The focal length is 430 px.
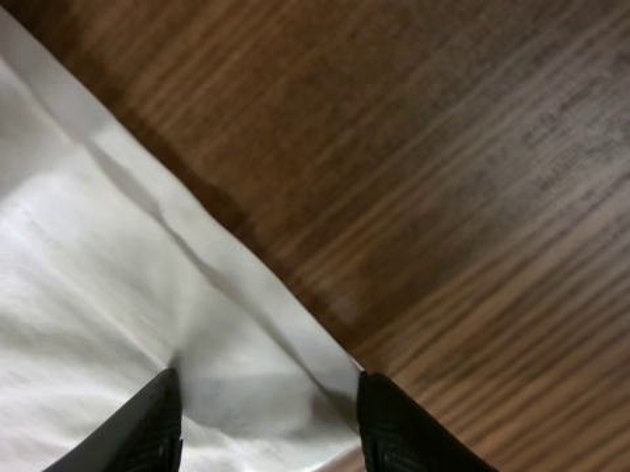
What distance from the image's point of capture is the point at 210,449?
0.10 metres

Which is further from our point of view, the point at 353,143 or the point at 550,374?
the point at 550,374

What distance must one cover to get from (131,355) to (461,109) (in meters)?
0.09

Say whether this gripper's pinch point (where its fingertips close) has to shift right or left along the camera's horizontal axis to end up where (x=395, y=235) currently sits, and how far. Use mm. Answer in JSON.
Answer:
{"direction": "right", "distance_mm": 25}

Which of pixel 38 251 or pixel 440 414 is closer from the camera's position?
pixel 38 251

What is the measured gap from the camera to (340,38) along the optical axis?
8.0cm

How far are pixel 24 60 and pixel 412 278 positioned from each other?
9.0cm

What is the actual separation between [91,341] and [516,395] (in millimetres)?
106

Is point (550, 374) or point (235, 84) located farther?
point (550, 374)

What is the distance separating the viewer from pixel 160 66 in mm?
78

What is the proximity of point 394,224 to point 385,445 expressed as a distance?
43 millimetres

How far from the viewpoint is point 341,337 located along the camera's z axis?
10.1cm

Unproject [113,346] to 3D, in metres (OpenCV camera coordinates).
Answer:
(-0.047, 0.026, 0.096)

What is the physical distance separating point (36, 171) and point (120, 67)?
0.03m

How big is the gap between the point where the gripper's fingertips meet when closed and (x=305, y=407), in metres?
0.01

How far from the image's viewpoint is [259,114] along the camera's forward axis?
8.3cm

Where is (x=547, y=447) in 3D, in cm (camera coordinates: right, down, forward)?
(6.2, 5.7, 11.9)

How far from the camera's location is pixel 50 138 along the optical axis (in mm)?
80

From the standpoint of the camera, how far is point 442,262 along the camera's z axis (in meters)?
0.10

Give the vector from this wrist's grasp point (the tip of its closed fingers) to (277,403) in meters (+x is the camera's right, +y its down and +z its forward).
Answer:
(-0.001, 0.006, 0.008)

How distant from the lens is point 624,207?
0.10 metres

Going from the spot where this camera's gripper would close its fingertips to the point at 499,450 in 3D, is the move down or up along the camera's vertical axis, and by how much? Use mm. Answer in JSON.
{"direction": "down", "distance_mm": 23}

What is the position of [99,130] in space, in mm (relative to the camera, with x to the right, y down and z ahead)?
(-43, -21, 80)

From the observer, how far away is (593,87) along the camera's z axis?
89 mm

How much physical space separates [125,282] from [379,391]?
0.191ft
